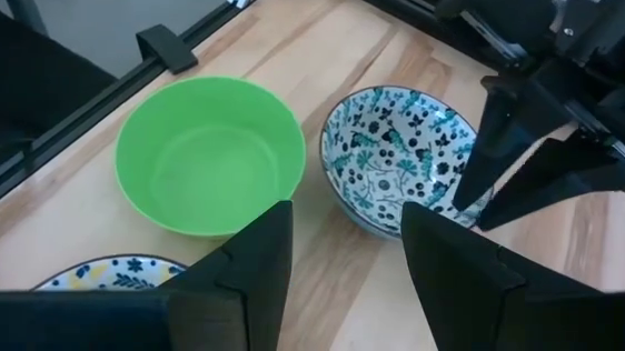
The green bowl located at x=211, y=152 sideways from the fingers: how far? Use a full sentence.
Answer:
Centering the tool tip on the green bowl calls for a sideways translation of 8.9 cm to the left.
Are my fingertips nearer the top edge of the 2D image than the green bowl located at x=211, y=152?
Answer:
No.
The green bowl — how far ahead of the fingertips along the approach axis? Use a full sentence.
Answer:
To be level with the green bowl, the gripper must still advance 16.5 cm.
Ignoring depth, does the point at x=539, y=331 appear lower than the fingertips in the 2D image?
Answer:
Yes.
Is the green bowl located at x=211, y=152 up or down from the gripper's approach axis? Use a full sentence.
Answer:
To aim directly at the green bowl located at x=211, y=152, the end effector must shift, in its own frame, down.
